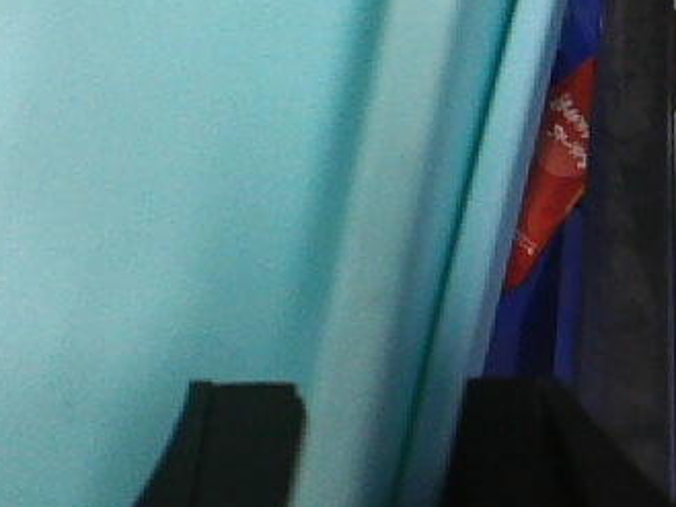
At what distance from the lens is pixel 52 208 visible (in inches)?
7.66

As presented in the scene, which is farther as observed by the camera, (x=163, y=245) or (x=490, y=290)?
(x=163, y=245)

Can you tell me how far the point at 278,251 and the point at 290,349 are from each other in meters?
0.018

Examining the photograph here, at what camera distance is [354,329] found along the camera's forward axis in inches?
4.16

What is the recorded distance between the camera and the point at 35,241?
195mm

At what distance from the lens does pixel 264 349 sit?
0.628ft

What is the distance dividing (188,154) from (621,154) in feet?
0.931

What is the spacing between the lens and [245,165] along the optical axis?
0.194 meters

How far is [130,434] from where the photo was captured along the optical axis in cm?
19.2

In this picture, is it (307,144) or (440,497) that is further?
(307,144)

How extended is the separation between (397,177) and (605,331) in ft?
0.942

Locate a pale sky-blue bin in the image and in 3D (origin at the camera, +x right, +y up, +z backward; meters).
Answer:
[19, 23], at (-0.061, 0.044, -0.195)

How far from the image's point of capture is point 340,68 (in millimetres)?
195

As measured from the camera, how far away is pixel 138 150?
0.637ft

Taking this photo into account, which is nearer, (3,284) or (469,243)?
(469,243)

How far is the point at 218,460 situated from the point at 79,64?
0.388ft

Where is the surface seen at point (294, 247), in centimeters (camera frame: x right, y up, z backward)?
(-0.8, 0.1, -19.0)

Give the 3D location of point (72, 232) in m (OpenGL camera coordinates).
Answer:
(-0.050, 0.004, -0.195)
